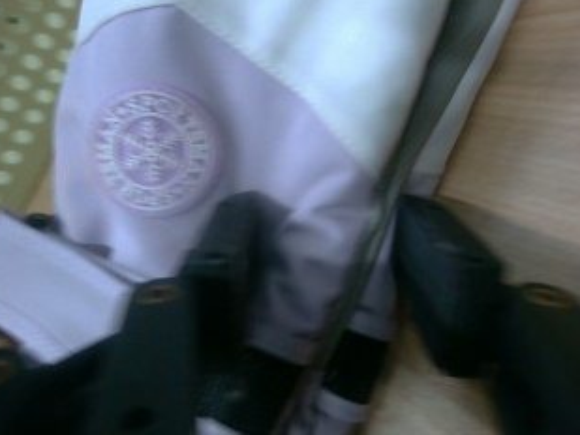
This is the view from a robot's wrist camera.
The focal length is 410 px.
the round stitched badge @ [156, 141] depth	10.0 centimetres
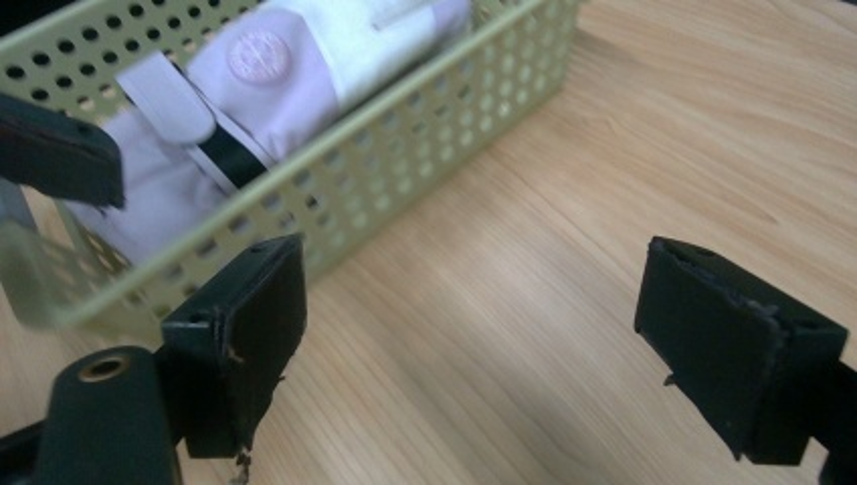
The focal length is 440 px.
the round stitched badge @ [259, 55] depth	22.0 centimetres
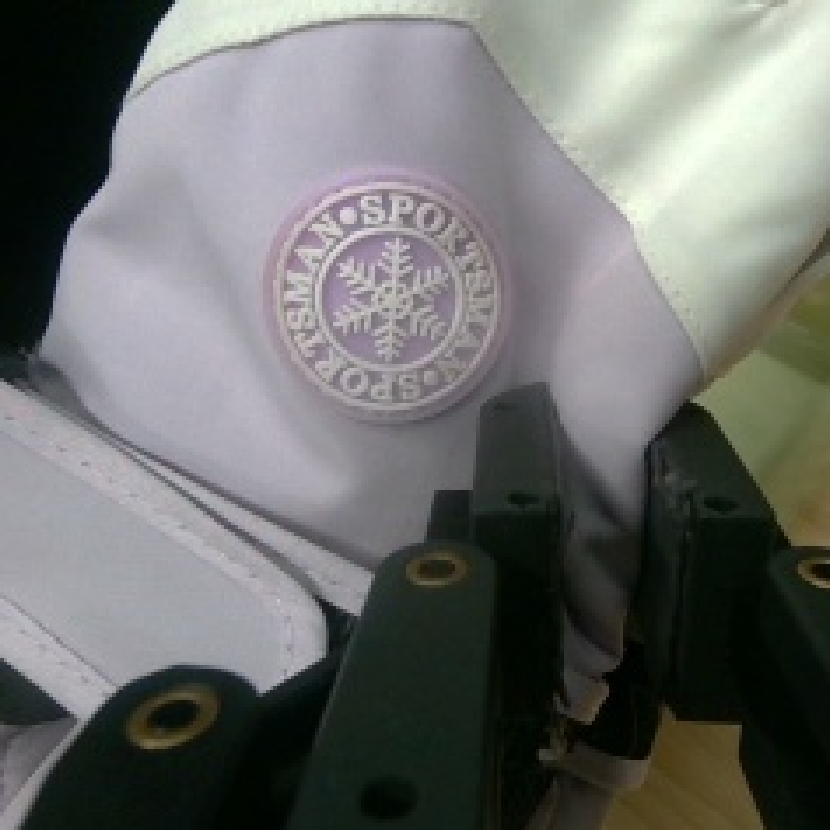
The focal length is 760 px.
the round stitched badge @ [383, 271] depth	9.7 centimetres
